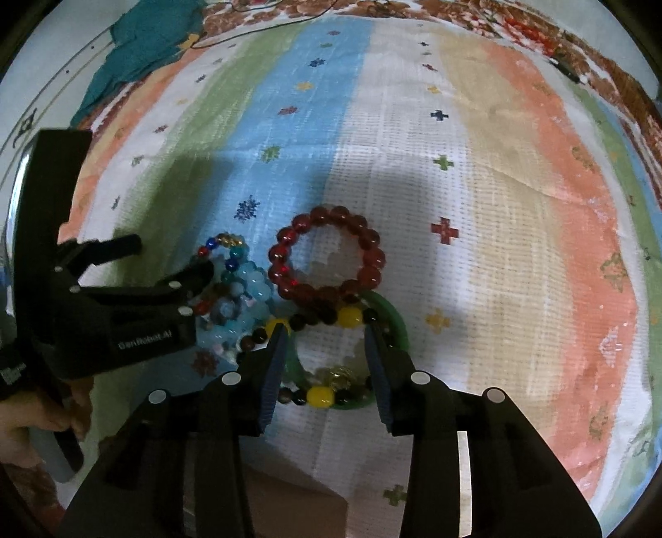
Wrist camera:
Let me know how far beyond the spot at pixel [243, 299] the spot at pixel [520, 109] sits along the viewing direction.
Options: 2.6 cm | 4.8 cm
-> 2.6 cm
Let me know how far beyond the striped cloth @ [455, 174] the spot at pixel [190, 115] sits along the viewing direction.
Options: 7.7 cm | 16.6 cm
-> 7.7 cm
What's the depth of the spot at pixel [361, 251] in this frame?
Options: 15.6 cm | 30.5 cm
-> 15.6 cm
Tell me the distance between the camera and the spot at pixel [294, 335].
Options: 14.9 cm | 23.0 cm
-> 14.9 cm
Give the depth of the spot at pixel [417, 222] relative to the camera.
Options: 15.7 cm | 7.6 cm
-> 15.7 cm
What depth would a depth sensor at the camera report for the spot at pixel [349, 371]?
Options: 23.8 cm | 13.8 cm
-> 13.8 cm
